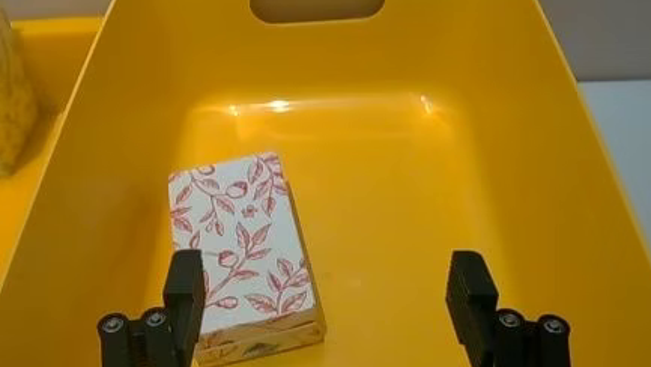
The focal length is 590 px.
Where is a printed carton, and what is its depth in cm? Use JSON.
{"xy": [244, 254], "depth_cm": 28.4}
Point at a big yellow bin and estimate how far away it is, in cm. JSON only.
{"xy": [650, 288], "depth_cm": 17.7}
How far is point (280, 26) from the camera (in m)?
0.366
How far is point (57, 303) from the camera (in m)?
0.221
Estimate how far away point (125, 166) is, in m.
0.299
